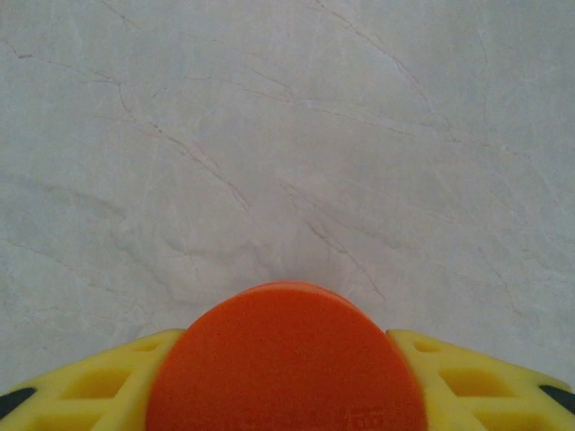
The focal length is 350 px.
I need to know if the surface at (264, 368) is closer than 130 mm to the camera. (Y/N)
Y
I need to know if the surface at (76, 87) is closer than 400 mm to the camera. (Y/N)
Y
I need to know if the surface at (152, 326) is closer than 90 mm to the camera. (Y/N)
N
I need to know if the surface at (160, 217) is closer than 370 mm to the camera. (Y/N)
Y
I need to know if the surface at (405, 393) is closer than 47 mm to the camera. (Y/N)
N
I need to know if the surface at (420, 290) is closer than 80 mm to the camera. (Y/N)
N
